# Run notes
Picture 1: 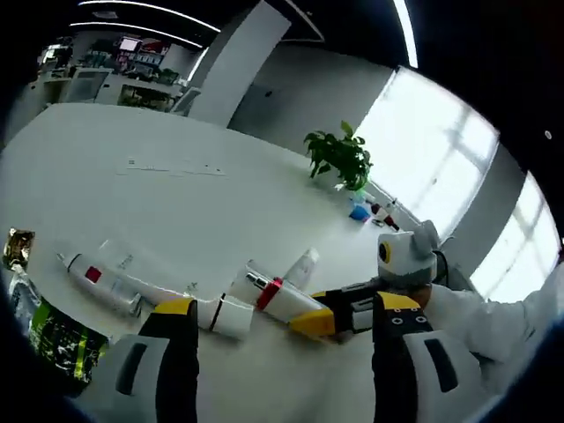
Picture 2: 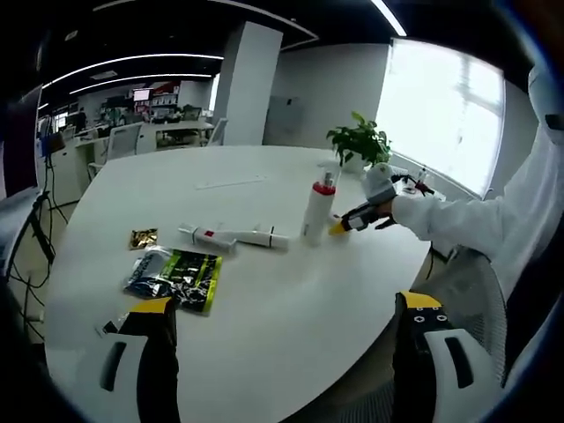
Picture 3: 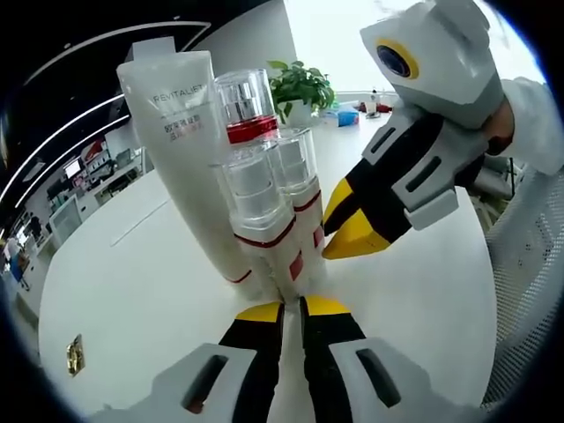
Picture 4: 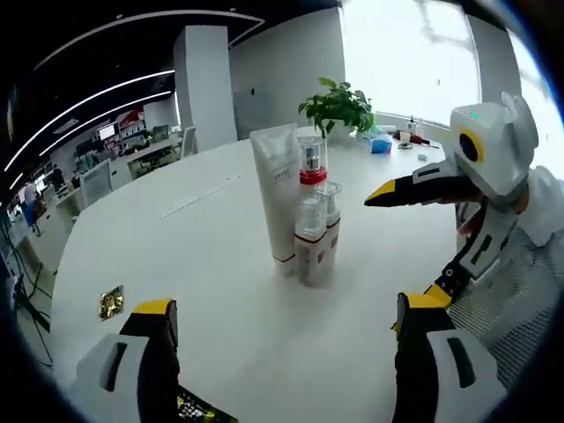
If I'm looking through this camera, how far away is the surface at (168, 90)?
12.1 feet
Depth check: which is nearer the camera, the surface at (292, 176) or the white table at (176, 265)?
The surface at (292, 176)
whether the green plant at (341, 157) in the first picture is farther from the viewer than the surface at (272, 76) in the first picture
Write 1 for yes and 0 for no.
0
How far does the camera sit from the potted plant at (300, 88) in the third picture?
2.2 feet
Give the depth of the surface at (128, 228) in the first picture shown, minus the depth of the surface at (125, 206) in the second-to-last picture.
-0.8 feet
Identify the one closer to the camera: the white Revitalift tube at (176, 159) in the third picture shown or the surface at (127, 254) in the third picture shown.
The white Revitalift tube at (176, 159) in the third picture shown
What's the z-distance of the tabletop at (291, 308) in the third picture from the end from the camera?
0.8 feet
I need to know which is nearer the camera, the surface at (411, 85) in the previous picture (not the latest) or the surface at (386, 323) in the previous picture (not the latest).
The surface at (411, 85) in the previous picture (not the latest)
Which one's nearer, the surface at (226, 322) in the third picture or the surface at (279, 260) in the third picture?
The surface at (279, 260) in the third picture
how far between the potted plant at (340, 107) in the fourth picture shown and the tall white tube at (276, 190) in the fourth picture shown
2.6 feet
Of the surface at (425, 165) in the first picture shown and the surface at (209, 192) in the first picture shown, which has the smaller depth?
The surface at (209, 192) in the first picture shown
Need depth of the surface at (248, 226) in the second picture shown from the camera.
1.4 feet
